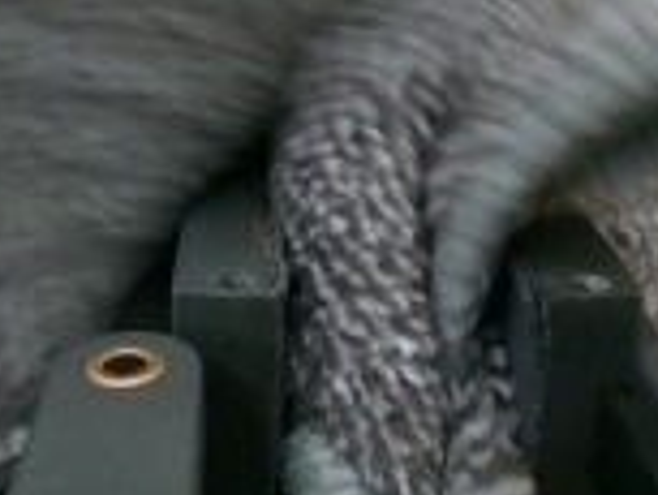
Q1. What's the range from the camera to the spot at (505, 372)? In centimeters, please. Roughly is fine. Digits only.
A1. 8

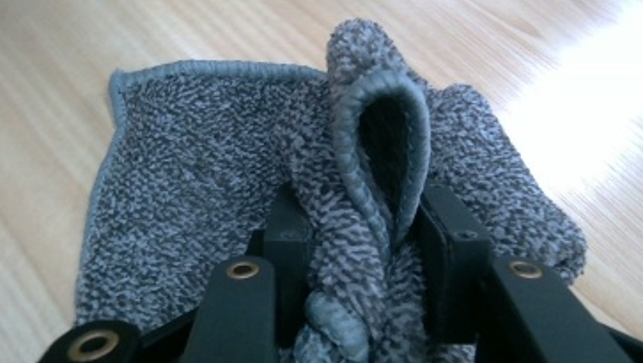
Q2. What's the range from the camera to the spot at (153, 176)? In centimeters, please. Roughly is fine. Digits only.
A2. 10

